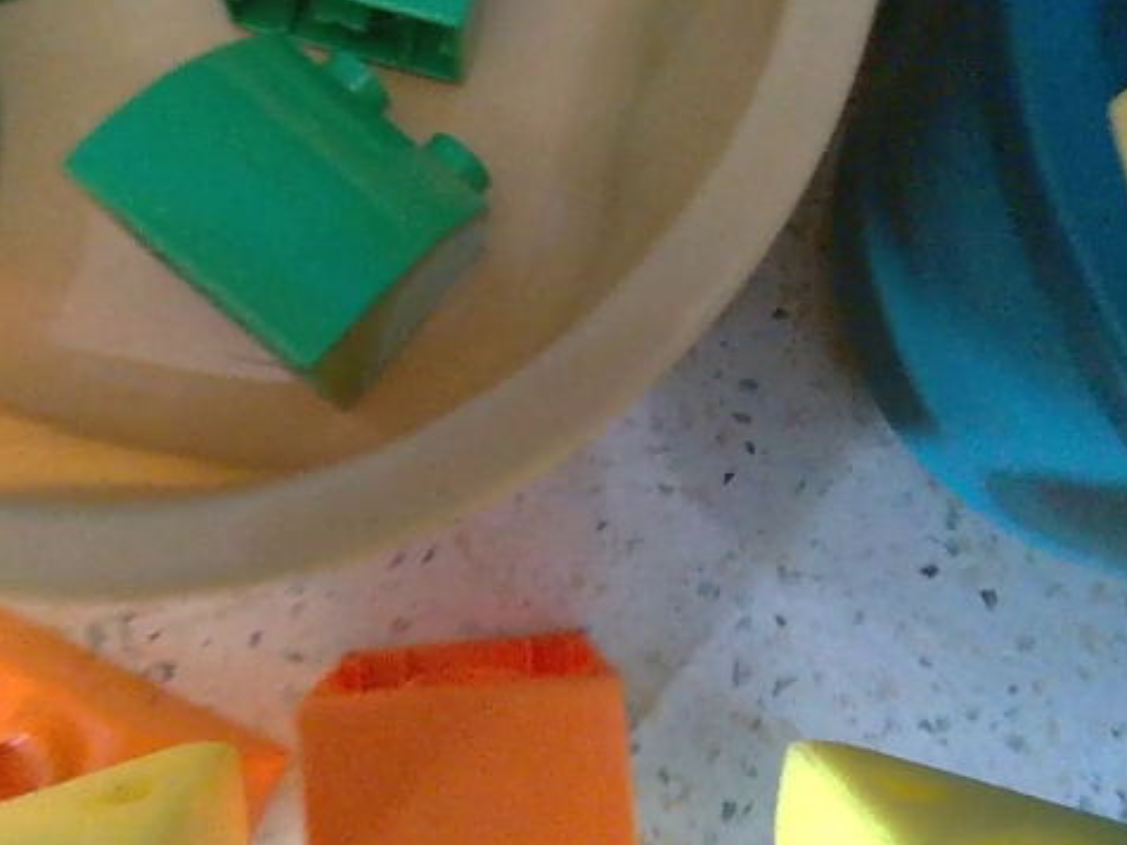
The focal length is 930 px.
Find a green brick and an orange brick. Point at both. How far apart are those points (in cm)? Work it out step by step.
Green brick: at (259, 169), depth ~ 9.2 cm
Orange brick: at (462, 765), depth ~ 8.8 cm
Offset across the image ~ 6.1 cm
Depth offset = 9.2 - 8.8 = 0.4 cm
Total distance = sqrt(offset across the image**2 + depth offset**2) = sqrt(6.1**2 + 0.4**2) = 6.1 cm
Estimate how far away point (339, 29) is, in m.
0.116
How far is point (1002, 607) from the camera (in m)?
0.121
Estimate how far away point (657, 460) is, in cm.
12.2
